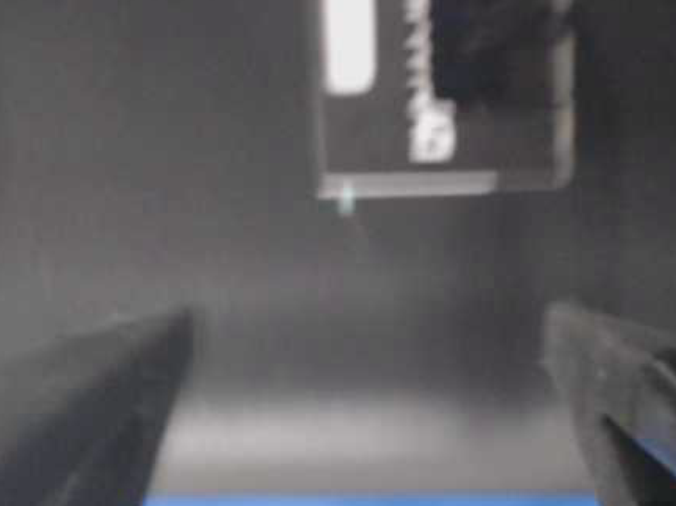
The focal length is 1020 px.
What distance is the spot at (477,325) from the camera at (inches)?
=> It's roughly 10 in from the lens.
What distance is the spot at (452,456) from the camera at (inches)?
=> It's roughly 10 in from the lens.
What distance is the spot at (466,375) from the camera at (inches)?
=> It's roughly 10 in from the lens.
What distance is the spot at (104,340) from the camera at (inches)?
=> It's roughly 5 in from the lens.
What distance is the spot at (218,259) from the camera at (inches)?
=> It's roughly 10 in from the lens.
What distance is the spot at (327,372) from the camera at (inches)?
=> It's roughly 10 in from the lens.
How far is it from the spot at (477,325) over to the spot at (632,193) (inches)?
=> Looks like 2 in.
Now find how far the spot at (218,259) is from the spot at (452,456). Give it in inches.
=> I'd say 3 in.
